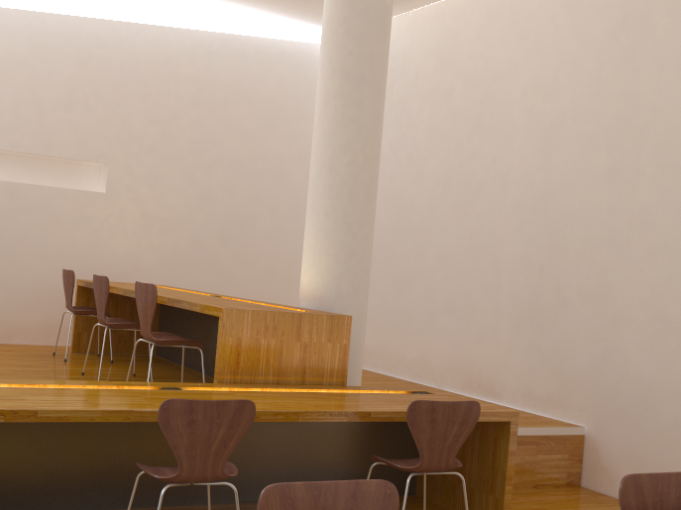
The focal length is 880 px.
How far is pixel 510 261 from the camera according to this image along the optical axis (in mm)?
6398

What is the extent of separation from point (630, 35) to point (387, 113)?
2.75 m

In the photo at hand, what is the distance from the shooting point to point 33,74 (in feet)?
24.3

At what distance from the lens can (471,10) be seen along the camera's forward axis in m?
7.05

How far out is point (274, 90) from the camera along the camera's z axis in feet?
28.0

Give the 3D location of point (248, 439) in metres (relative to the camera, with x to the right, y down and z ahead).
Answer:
(-0.47, 0.94, 4.43)

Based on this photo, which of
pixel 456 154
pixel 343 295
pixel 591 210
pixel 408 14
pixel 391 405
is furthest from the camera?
pixel 408 14

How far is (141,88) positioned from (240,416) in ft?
17.2

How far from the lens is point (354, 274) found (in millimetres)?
5283

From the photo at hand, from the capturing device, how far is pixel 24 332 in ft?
24.3

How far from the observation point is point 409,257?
7.49m

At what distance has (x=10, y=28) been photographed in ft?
24.0

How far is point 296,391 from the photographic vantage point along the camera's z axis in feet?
14.6

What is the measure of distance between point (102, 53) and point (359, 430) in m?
4.58

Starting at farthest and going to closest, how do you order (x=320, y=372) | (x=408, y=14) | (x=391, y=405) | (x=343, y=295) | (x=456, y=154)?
(x=408, y=14) → (x=456, y=154) → (x=343, y=295) → (x=320, y=372) → (x=391, y=405)

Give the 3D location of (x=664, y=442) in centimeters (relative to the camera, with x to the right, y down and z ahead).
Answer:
(185, 107, 513)

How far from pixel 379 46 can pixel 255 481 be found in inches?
105

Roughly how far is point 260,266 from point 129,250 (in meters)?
1.31

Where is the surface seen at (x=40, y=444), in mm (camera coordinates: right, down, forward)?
(-1365, 861, 3910)

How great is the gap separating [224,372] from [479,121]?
3.35 metres

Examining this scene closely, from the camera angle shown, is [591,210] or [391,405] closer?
[391,405]

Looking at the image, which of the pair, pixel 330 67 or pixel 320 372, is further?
pixel 330 67

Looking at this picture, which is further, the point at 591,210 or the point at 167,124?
the point at 167,124
